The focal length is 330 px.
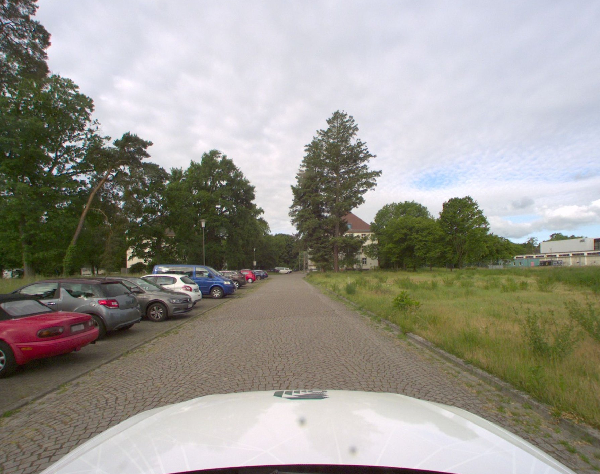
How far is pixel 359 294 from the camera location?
15.3 m

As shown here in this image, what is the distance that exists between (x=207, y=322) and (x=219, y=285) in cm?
876

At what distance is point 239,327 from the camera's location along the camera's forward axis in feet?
28.2

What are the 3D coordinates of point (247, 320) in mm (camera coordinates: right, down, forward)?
(-1630, 2564, 9867)

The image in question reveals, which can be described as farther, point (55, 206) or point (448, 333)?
point (55, 206)

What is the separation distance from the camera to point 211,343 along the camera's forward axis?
268 inches

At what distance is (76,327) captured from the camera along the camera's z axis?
18.4 ft

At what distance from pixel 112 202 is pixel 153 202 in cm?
1665

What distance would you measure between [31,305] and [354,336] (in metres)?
6.39

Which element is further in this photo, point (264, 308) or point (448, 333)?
point (264, 308)

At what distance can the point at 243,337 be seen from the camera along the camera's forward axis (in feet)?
23.7

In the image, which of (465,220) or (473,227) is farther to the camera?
(465,220)

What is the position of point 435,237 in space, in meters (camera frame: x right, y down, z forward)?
(21.79, 0.14, 52.97)

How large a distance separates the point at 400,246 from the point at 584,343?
2374 inches

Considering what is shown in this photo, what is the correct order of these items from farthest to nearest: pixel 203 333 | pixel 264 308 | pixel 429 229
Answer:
1. pixel 429 229
2. pixel 264 308
3. pixel 203 333

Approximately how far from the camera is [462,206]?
48858mm

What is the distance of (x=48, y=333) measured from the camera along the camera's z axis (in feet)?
16.7

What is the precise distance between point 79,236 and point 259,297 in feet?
112

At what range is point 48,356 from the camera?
5003mm

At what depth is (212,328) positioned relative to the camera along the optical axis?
8.75 metres

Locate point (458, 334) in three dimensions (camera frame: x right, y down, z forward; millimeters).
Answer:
(3062, 1855, 6200)

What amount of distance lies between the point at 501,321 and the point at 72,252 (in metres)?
45.3

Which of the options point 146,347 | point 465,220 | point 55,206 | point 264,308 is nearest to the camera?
point 146,347
